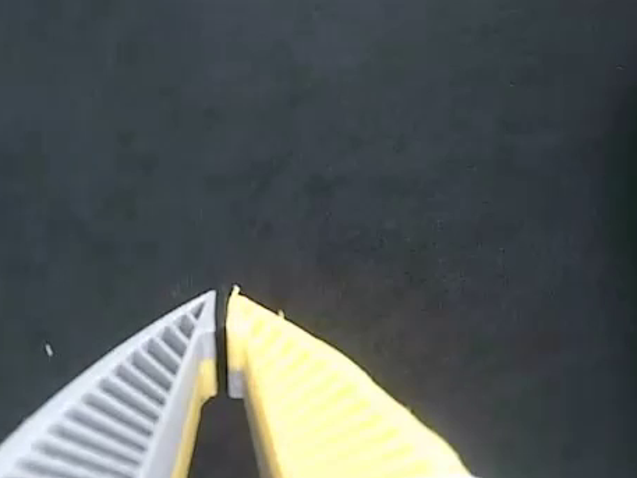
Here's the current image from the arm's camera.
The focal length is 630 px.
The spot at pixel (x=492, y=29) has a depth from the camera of 12 inches.
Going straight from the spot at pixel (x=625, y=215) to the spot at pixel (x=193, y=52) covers 10 inches.
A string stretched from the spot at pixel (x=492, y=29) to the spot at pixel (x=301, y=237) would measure 6 inches.
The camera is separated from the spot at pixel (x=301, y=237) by 11 inches.
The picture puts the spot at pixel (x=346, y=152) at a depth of 11 inches.
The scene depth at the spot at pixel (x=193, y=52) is 10 inches.
